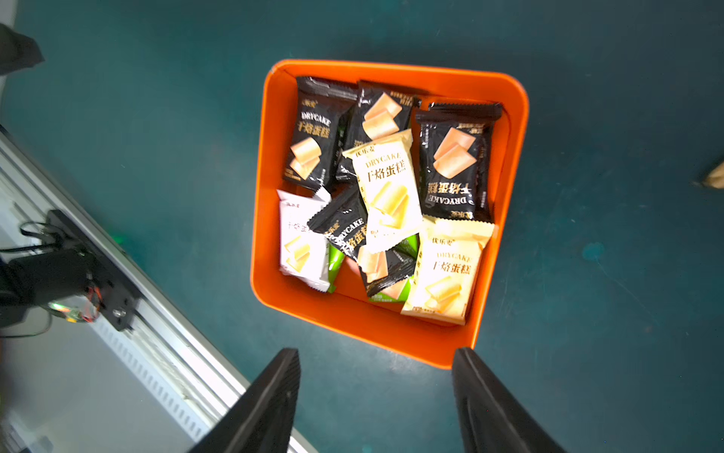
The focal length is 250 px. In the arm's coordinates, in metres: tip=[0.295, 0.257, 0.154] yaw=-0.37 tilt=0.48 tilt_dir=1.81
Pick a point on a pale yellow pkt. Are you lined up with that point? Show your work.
Pale yellow pkt: pixel (387, 188)
Where the gripper would land: (413, 277)
Gap right in the image ~ -0.017 m
Gap up in the image ~ 0.068 m
Image right, in the arm's axes = (cos(yaw), sin(yaw)) = (cos(-0.37), sin(-0.37)) = (0.932, -0.362)
Image up, in the arm's axes = (-sin(yaw), cos(yaw)) = (0.362, 0.932)
Move = gap right * image right + gap up * image up = -0.017 * (0.932, -0.362) + 0.068 * (0.362, 0.932) = (0.009, 0.070) m
Target = tip + move = (0.295, 0.257) + (0.009, 0.070) = (0.304, 0.327) m
Length of the move = sqrt(0.009**2 + 0.070**2) = 0.071 m
Lined up (within 0.02 m)? 0.071 >= 0.02, so no
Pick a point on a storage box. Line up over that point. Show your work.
Storage box: pixel (352, 317)
Where the gripper would land: (413, 277)
Gap right in the image ~ -0.051 m
Gap up in the image ~ -0.036 m
Image right, in the arm's axes = (cos(yaw), sin(yaw)) = (cos(-0.37), sin(-0.37)) = (0.932, -0.362)
Image up, in the arm's axes = (-sin(yaw), cos(yaw)) = (0.362, 0.932)
Move = gap right * image right + gap up * image up = -0.051 * (0.932, -0.362) + (-0.036) * (0.362, 0.932) = (-0.061, -0.015) m
Target = tip + move = (0.295, 0.257) + (-0.061, -0.015) = (0.234, 0.242) m
Length of the move = sqrt((-0.061)**2 + (-0.015)**2) = 0.063 m
Already lined up (within 0.02 m)? 0.063 >= 0.02, so no
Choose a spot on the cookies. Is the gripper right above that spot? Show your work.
Cookies: pixel (453, 165)
Where the gripper would land: (413, 277)
Gap right in the image ~ 0.029 m
Gap up in the image ~ 0.084 m
Image right, in the arm's axes = (cos(yaw), sin(yaw)) = (cos(-0.37), sin(-0.37)) = (0.932, -0.362)
Image up, in the arm's axes = (-sin(yaw), cos(yaw)) = (0.362, 0.932)
Move = gap right * image right + gap up * image up = 0.029 * (0.932, -0.362) + 0.084 * (0.362, 0.932) = (0.057, 0.068) m
Target = tip + move = (0.295, 0.257) + (0.057, 0.068) = (0.352, 0.325) m
Length of the move = sqrt(0.057**2 + 0.068**2) = 0.089 m
Lined up (within 0.02 m)? 0.089 >= 0.02, so no
